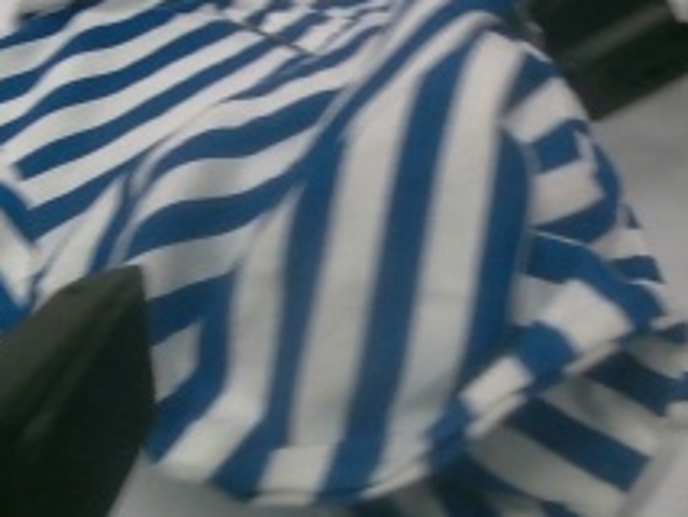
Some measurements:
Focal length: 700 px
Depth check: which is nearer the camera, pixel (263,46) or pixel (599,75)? pixel (599,75)
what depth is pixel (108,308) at roughly 3.4 in
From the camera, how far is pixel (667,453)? roughly 6.4 in
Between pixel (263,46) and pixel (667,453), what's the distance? roughly 7.3 in
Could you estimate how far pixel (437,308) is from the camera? roughly 4.5 in
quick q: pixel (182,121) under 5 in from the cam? nope
